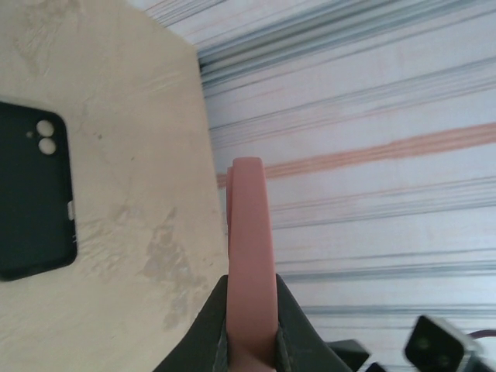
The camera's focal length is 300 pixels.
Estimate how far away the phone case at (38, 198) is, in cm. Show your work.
Real span ≈ 15.3 cm
Edge pixels: (38, 109), (38, 273)
Apparent span = 273 − 109 = 164 px
Distance from the camera = focal length × real span / apparent span = 300 × 15.3 / 164 = 28.0 cm
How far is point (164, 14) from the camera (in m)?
0.485
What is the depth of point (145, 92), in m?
0.443
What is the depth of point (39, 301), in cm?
26.5
